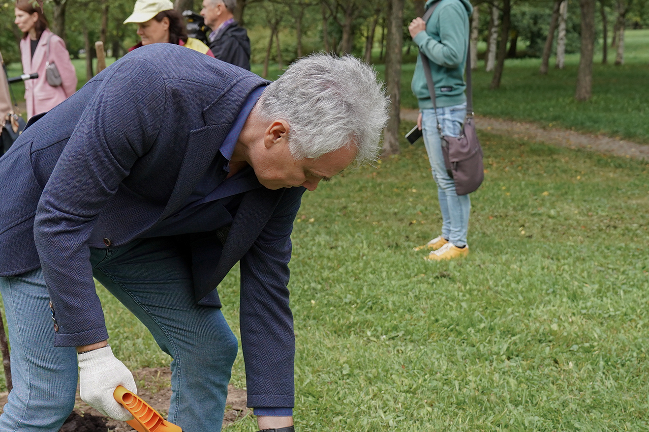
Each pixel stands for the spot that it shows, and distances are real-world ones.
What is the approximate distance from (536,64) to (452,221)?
106 ft

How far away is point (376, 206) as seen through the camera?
9166mm

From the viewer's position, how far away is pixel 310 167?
6.80ft

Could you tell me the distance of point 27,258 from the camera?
85.3 inches

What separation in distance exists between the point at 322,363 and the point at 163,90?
2.56 m

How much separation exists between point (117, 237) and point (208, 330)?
46cm

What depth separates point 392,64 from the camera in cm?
1276

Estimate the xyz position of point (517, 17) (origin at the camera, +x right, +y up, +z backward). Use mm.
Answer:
(8265, 8615, -39040)

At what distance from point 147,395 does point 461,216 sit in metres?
3.30

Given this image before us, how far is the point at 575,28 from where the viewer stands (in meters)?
42.5

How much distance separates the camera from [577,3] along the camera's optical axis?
35.8 m

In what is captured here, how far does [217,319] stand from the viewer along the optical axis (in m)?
2.51

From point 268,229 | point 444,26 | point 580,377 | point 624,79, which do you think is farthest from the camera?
point 624,79

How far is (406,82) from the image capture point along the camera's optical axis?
2788 cm

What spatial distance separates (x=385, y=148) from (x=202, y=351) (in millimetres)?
10770

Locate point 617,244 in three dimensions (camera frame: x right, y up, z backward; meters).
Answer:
(2.24, -0.23, -7.00)

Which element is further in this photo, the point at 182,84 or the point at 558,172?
the point at 558,172

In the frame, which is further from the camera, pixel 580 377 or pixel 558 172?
pixel 558 172

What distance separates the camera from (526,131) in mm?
15956

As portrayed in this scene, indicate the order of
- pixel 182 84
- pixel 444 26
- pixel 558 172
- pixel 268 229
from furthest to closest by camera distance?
pixel 558 172
pixel 444 26
pixel 268 229
pixel 182 84

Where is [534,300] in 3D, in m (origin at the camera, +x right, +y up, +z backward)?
(1.23, -0.51, -5.30)

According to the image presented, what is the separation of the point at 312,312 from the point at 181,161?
10.4 feet

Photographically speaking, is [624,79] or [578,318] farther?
[624,79]
